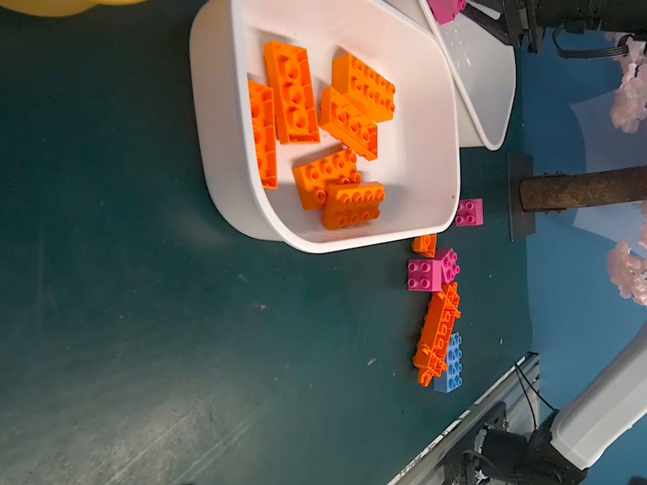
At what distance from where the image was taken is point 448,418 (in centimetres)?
49.5

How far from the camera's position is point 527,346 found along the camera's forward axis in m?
0.720

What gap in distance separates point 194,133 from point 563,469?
1.647 ft

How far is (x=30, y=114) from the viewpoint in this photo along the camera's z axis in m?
0.223

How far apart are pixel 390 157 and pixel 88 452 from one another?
310mm

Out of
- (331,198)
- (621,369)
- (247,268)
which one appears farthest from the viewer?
(621,369)

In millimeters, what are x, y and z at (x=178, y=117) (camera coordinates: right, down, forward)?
(-80, -67, 268)

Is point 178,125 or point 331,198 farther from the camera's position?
point 331,198

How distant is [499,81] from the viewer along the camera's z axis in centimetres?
50.7

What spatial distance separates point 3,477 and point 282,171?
0.687 ft

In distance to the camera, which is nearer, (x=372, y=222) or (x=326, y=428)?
(x=326, y=428)

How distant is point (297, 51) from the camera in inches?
12.37

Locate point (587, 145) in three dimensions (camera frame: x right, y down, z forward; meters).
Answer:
(0.483, -0.167, 0.677)

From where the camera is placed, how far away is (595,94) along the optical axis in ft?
2.173

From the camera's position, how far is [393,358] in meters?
0.414

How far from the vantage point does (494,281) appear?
0.606m

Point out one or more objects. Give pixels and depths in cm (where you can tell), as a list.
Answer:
- white tub [482,77]: 51.3 cm
- pink brick [446,3]

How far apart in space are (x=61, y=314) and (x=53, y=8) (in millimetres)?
127
